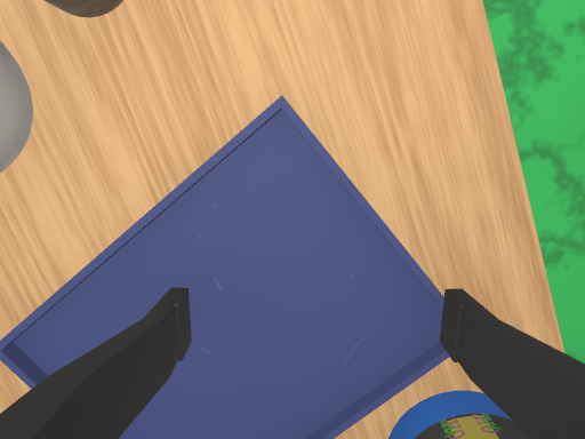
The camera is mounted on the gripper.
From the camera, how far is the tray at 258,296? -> 16.5 centimetres.
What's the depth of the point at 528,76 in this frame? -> 15.2 centimetres.
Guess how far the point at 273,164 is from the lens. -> 15.4 centimetres.
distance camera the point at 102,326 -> 16.8 centimetres.
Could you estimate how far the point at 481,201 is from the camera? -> 16.0 centimetres.
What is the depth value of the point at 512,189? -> 15.9 centimetres.
